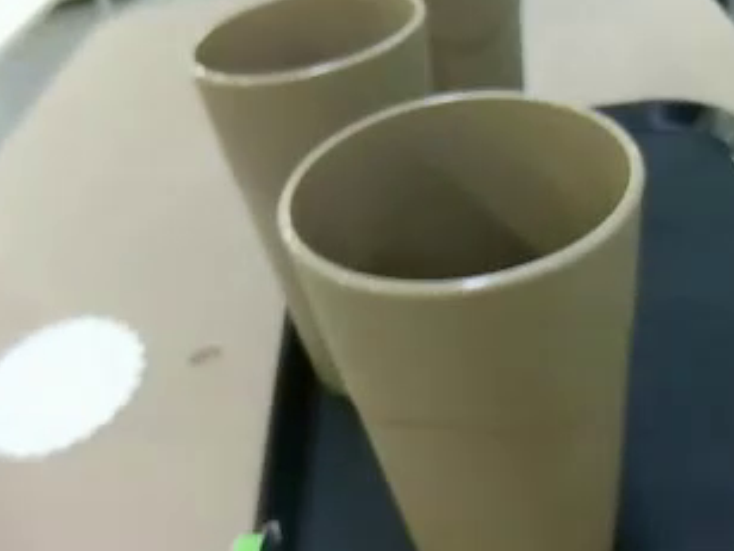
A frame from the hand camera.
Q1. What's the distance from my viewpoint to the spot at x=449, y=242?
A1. 26.3 cm

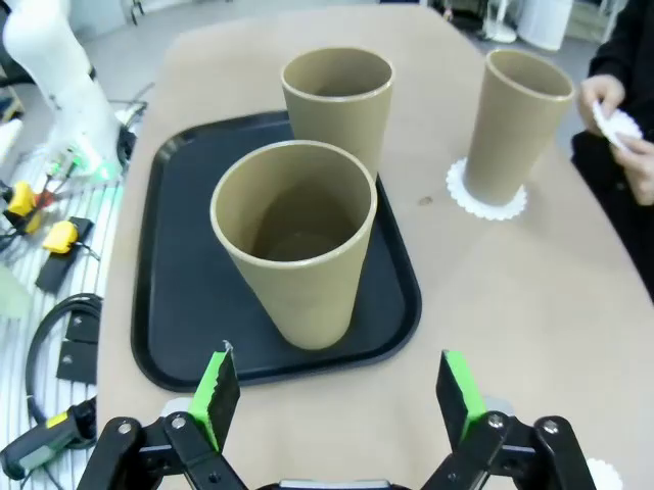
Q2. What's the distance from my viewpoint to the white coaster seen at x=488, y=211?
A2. 37.6 cm

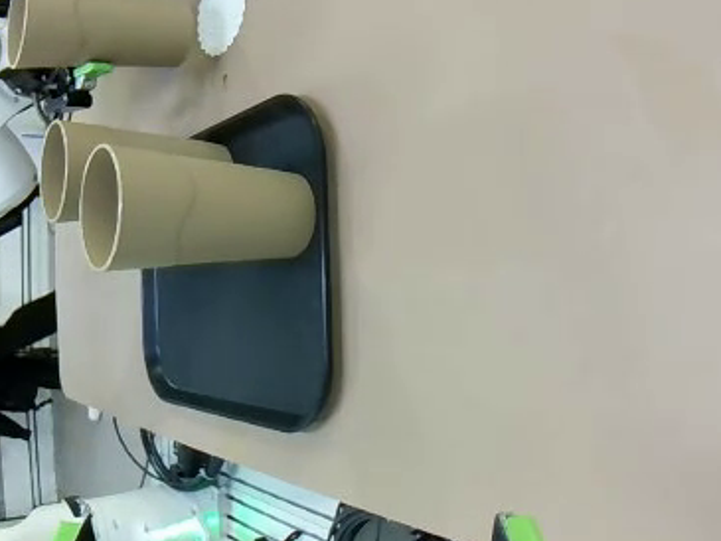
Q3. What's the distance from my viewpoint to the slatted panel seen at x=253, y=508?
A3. 87.7 cm

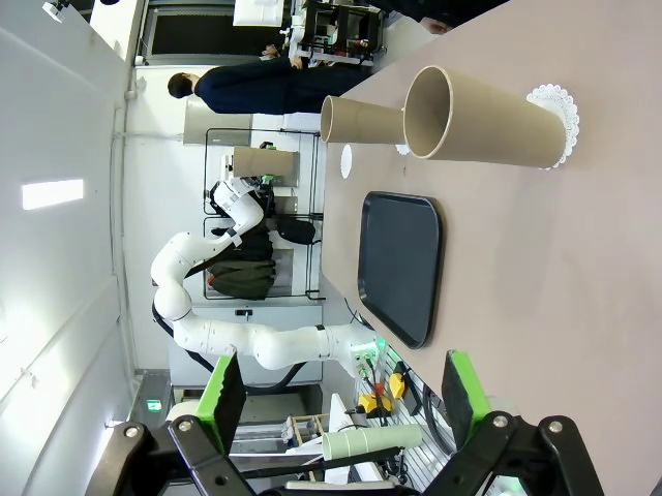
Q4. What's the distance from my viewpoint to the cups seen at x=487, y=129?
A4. 28.5 cm

